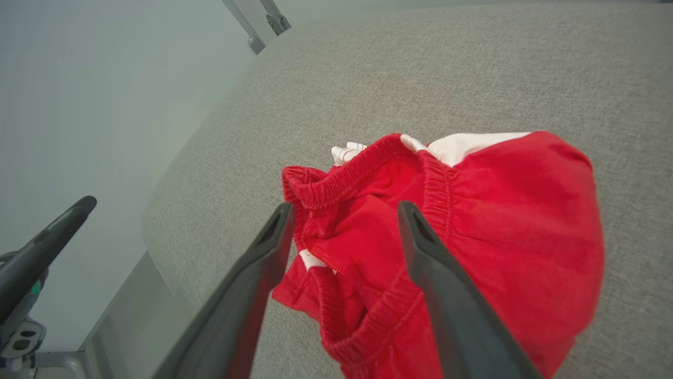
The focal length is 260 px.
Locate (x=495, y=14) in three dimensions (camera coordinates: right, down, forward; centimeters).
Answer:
(14.0, -15.2, 22.0)

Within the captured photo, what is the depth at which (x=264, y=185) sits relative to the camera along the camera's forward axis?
0.250 meters

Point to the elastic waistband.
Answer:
(347, 178)

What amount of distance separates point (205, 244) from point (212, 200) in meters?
0.049

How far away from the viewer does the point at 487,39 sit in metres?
0.210

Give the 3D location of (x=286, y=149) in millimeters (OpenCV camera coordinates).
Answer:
(-50, -38, 258)

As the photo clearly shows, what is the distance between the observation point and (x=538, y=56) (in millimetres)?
184

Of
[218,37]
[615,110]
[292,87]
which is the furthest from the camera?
[218,37]

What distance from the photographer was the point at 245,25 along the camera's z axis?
2.401ft

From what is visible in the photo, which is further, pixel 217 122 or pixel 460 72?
pixel 217 122

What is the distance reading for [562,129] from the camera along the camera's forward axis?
0.495 feet

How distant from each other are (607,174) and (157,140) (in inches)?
30.70

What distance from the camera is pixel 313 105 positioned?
0.269 m

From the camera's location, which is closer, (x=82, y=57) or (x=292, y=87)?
(x=292, y=87)

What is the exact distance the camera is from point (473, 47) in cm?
21.1

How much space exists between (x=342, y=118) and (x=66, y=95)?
2.055ft

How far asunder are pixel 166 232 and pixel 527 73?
0.393 meters

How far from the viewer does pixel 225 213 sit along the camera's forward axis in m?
0.261
